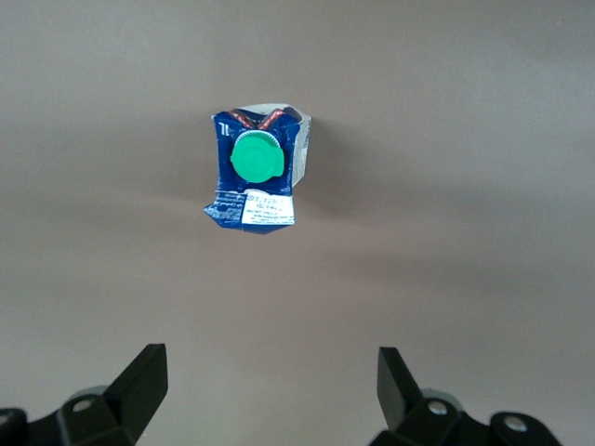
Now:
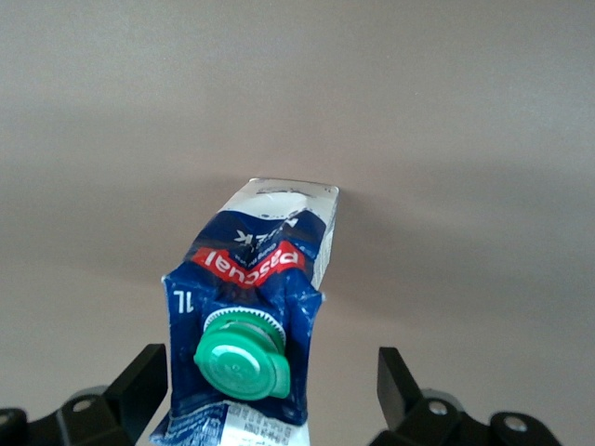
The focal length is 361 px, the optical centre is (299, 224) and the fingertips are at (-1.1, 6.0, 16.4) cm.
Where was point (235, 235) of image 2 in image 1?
[246, 115]
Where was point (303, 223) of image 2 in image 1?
[288, 110]
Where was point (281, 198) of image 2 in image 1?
[271, 105]
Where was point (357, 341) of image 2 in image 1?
[323, 237]
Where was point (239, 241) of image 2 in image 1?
[248, 119]
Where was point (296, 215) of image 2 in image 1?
[283, 108]
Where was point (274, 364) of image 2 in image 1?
[276, 153]
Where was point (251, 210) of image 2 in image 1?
[254, 109]
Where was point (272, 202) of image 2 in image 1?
[266, 106]
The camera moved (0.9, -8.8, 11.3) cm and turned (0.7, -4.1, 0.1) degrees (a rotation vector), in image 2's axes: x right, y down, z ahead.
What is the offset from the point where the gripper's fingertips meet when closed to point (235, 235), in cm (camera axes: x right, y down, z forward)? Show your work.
Same point in image 1: (246, 115)
Lens distortion: small
With the camera's turn undone = (246, 115) rotated by (-0.7, 4.1, -0.1) degrees = (272, 121)
Parallax in y = 121 - 235 = -114 px
Pixels from centre = 121 - 224 = -103 px
Depth = (focal length * move down - pixels from centre * move ahead) / parallax = (361 * (-8.8) - (-103) * 11.3) / (-114) = (-3176.8 - (-1163.9)) / (-114) = -2012.9 / (-114) = 17.7 cm
Right of the camera = (x - centre x) * depth / focal length = (235 - 299) * 17.7 / 361 = -3.1 cm
Down from the camera = (y - centre y) * depth / focal length = (235 - 224) * 17.7 / 361 = 0.5 cm
From the fingertips = (right, down, depth) - fingertips = (-3.1, 0.5, 17.7) - (-1.1, 6.0, 16.4) = (-2.0, -5.5, 1.3) cm
Between the fingers? no
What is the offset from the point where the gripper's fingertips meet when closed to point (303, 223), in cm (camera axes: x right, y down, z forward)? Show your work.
Same point in image 1: (288, 110)
Lens distortion: small
With the camera's turn undone = (288, 110) rotated by (-0.7, 4.1, -0.1) degrees = (314, 115)
Parallax in y = 115 - 223 = -108 px
Pixels from centre = 115 - 224 = -109 px
Depth = (focal length * move down - pixels from centre * move ahead) / parallax = (361 * (-8.8) - (-109) * 11.3) / (-108) = (-3176.8 - (-1231.7)) / (-108) = -1945.1 / (-108) = 18.0 cm
Right of the camera = (x - centre x) * depth / focal length = (303 - 299) * 18.0 / 361 = 0.2 cm
Down from the camera = (y - centre y) * depth / focal length = (223 - 224) * 18.0 / 361 = 0.0 cm
From the fingertips = (right, down, depth) - fingertips = (0.2, 0.0, 18.0) - (-1.1, 6.0, 16.4) = (1.3, -6.0, 1.6) cm
Between the fingers? no
